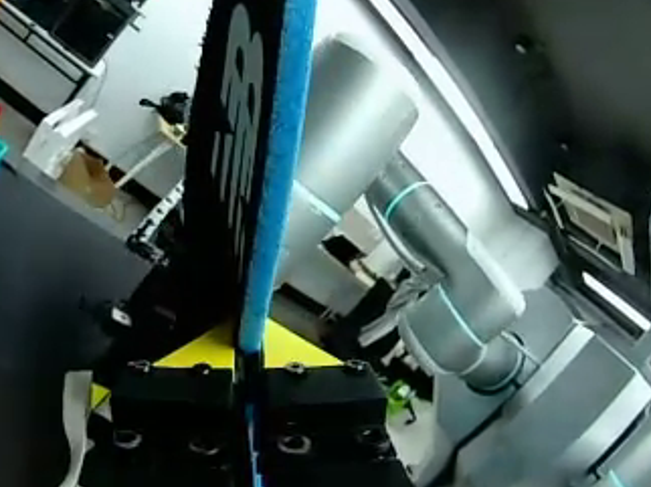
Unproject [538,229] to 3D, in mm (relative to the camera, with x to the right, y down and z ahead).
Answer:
(2727, -59, 4985)

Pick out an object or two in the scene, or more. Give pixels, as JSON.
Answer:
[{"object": "insole", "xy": [253, 128]}]

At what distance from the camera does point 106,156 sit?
290.7 cm

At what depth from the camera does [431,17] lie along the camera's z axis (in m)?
2.98

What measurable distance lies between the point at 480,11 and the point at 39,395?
376.2 centimetres

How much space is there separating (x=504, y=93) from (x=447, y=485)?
3.62 m

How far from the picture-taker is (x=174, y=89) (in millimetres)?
2851

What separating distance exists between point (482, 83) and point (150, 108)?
281.0 cm

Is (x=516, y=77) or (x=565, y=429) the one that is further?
(x=516, y=77)

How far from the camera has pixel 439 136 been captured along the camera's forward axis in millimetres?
4100

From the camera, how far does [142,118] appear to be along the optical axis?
9.391ft

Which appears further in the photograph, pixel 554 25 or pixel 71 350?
pixel 554 25

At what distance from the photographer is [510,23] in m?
3.17

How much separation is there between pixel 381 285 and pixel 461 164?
2043 mm

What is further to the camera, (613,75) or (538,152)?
(538,152)

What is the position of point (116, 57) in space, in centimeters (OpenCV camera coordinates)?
(-147.4, -129.2, 255.5)

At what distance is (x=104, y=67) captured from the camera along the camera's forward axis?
8.318 ft

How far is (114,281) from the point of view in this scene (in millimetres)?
851
